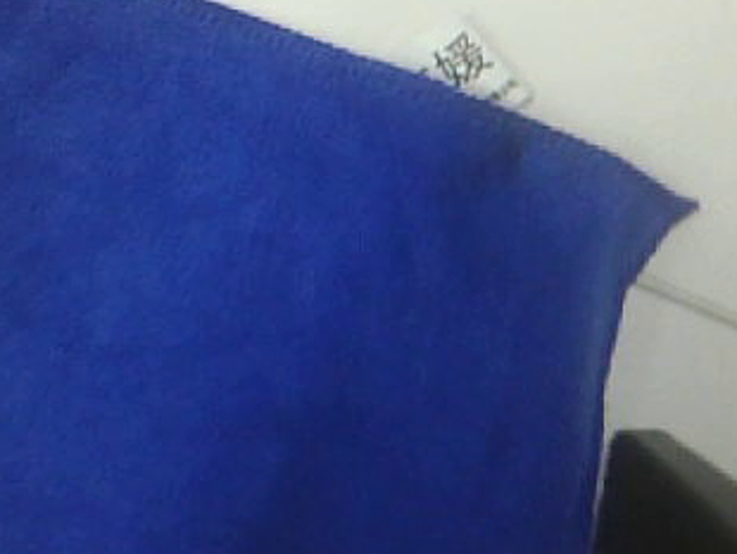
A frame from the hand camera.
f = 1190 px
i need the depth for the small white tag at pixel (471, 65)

~10.1 inches

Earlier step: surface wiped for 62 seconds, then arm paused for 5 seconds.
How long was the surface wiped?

62 seconds

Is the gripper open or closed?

Can't tell from this view

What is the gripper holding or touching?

It's not clear that the gripper is touching anything, as only a dark part shows at the lower right edge.

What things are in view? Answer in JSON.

["blue cloth", "white tag with black writing", "pale surface", "dark gripper part"]

